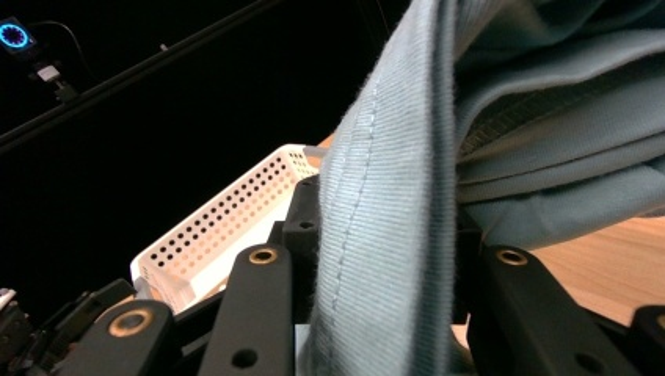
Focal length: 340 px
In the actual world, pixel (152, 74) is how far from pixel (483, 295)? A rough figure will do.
The Euclidean distance from pixel (152, 74) to pixel (483, 295) measures 121 cm.
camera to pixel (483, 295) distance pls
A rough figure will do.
The range from the camera to pixel (483, 295) is 7 cm.
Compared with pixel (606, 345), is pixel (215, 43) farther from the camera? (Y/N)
Y.
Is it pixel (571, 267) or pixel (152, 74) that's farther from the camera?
Of pixel (571, 267) and pixel (152, 74), the more distant from the viewpoint is pixel (152, 74).
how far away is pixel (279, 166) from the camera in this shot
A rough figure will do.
The camera depth at pixel (279, 166) is 58 cm.
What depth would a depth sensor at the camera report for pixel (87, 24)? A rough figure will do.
Seen from the camera, pixel (87, 24) lies at a depth of 95 cm.
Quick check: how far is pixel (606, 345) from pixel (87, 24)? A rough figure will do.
Straight-line distance, pixel (606, 345) to pixel (87, 24): 126 cm.
